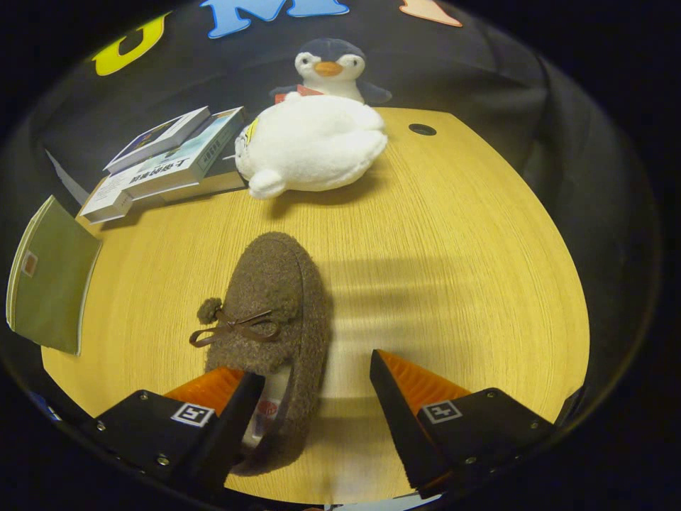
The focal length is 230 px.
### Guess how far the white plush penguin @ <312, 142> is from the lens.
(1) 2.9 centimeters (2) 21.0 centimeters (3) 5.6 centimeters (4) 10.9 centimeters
(2) 21.0 centimeters

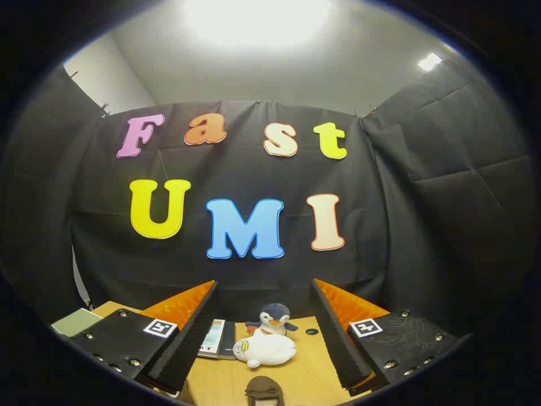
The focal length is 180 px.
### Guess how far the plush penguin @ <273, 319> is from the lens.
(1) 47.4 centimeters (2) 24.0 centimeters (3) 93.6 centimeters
(1) 47.4 centimeters

